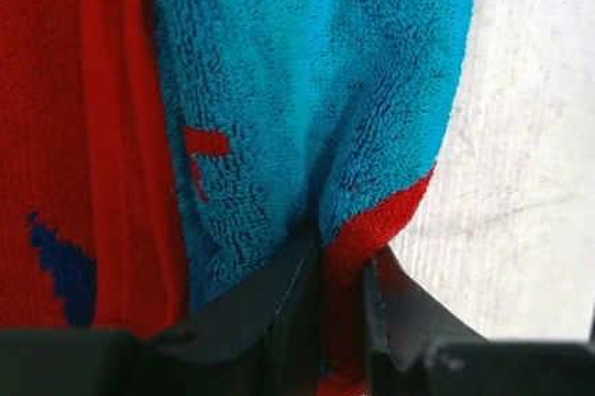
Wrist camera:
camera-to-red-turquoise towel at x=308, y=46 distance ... 11 cm
